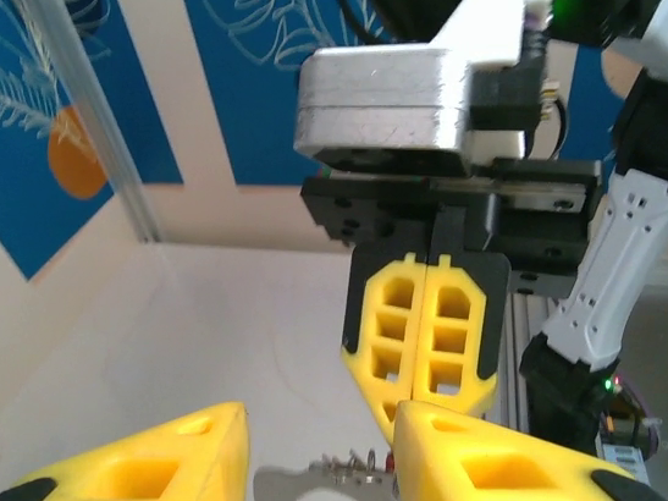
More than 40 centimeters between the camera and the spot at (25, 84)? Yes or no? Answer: Yes.
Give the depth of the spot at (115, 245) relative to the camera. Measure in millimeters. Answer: 948 millimeters.
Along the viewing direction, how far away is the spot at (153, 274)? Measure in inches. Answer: 36.6 inches.
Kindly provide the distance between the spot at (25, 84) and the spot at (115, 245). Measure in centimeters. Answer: 33.8 centimeters.
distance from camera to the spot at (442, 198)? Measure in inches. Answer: 6.5 inches.
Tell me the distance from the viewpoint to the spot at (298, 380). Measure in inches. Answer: 27.5 inches.
